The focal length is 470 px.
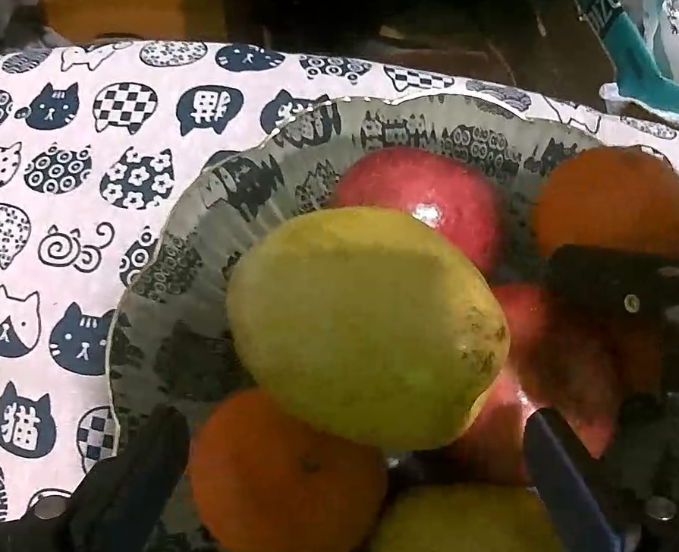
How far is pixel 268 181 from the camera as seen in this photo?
220mm

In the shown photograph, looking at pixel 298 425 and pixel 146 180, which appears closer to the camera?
pixel 298 425

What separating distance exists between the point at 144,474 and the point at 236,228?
0.147m

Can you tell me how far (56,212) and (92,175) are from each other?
28 mm

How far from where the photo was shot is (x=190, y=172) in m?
0.222

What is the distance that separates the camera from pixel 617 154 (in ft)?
0.422

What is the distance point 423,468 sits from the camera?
0.476 feet

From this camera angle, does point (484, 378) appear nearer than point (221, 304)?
Yes

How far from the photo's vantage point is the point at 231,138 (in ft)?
0.741

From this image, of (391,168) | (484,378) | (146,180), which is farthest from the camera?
(146,180)

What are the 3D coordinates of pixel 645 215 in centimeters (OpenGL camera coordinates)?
(9.1, 1.8, -11.6)

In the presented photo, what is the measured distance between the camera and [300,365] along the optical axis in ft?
0.331

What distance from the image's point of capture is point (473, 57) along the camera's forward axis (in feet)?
2.041

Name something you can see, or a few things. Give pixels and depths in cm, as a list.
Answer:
- yellow-green pear [364,323]: 9.5 cm
- tablecloth [1,194]: 20.6 cm
- patterned bowl [175,317]: 19.0 cm

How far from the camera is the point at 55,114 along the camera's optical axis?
23.0 centimetres

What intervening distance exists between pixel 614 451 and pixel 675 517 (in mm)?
134

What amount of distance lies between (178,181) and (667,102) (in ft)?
1.427

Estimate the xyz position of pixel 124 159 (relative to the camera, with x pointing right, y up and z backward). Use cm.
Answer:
(-11.5, 6.2, -22.4)
